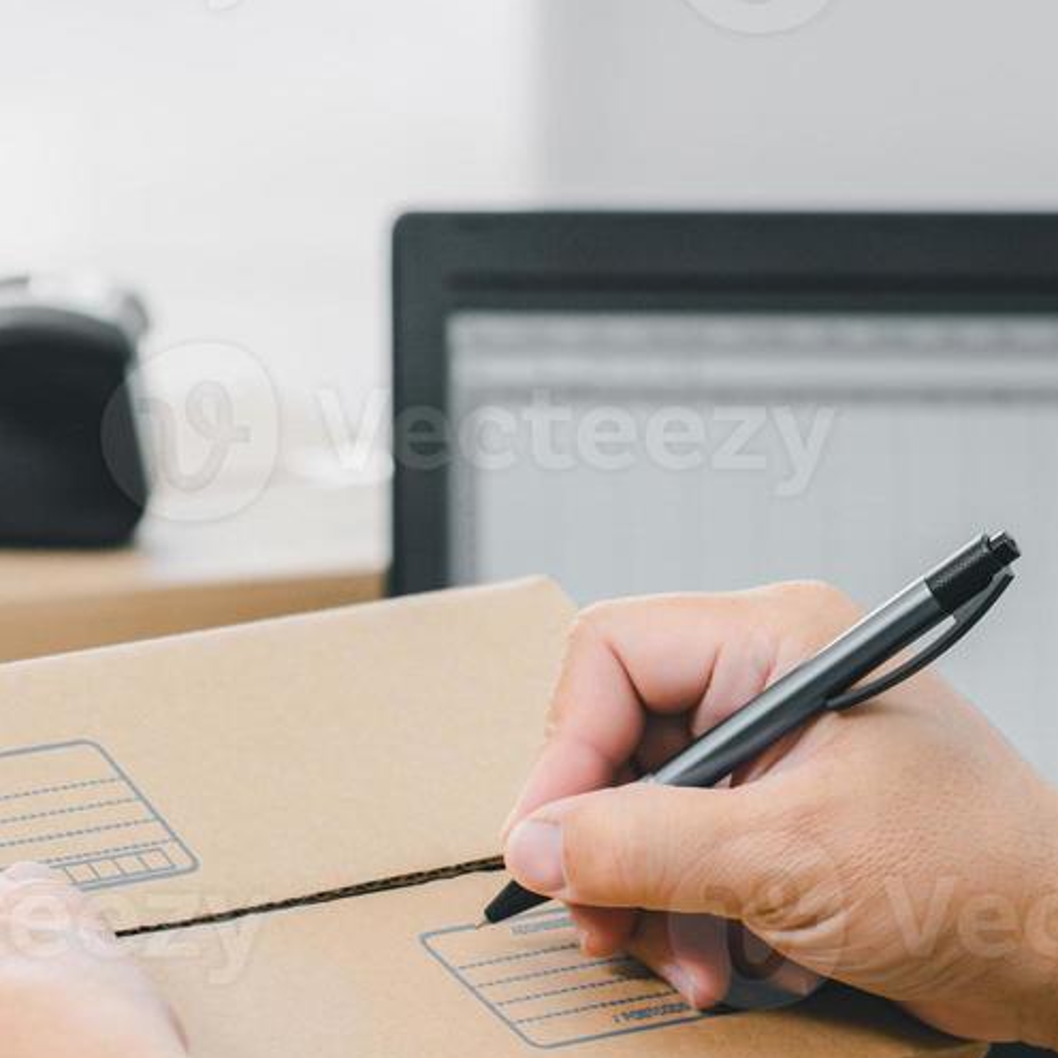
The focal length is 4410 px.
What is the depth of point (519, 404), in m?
1.146
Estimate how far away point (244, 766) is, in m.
0.852
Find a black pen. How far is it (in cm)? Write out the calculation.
Position in the image: (839, 677)
Edge pixels: (489, 916), (1022, 551)
Size in pixels = sqrt((1022 - 489)^2 + (916 - 551)^2) = 646 px
Physical size: about 12.6 cm
Distance = focal length * physical size / size in pixels = 4410 * 12.6 / 646 = 86.0 cm
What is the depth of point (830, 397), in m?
1.152
